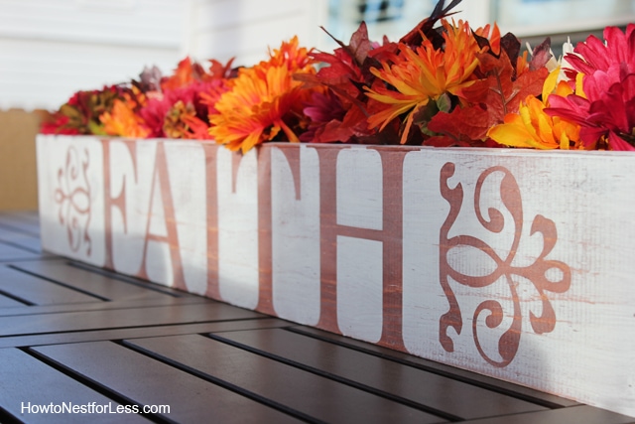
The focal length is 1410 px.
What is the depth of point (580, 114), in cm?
95.3
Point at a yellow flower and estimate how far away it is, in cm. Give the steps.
Location: (425, 75)
Edge pixels: (368, 118), (473, 38)
Size in pixels = sqrt((473 - 368)^2 + (118 - 38)^2) = 132 px
Real size ≈ 10.0 cm
Distance = focal length * real size / size in pixels = 1410 * 10.0 / 132 = 106.8 cm
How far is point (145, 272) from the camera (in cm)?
147.5
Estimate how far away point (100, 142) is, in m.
1.57
